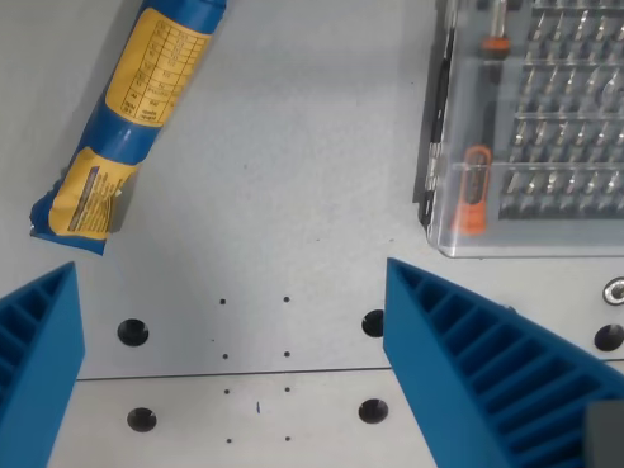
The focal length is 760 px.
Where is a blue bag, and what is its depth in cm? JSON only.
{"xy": [140, 102], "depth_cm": 35.0}
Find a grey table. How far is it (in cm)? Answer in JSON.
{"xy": [311, 175], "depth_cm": 40.5}
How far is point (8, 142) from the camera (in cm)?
39.3
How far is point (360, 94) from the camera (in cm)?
38.7
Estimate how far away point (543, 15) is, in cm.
35.9
